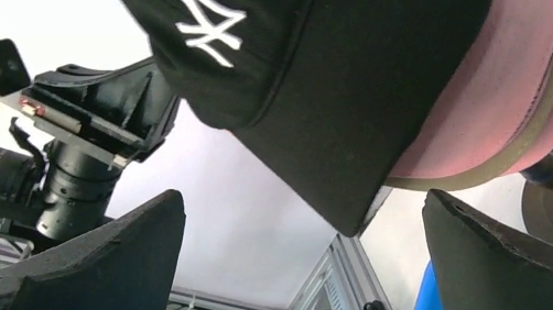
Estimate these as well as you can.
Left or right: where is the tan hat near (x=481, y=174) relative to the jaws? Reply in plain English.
Relative to the gripper, the tan hat near (x=481, y=174) is on the right.
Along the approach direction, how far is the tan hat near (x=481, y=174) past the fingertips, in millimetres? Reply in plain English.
The along-axis distance from the fingertips to the tan hat near (x=481, y=174) works out to 39 mm.
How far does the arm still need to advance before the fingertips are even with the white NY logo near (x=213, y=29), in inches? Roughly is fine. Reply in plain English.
Looking down the gripper's axis, the fingertips are behind the white NY logo near (x=213, y=29) by 3 in.
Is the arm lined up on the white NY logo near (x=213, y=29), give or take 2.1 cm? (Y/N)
N
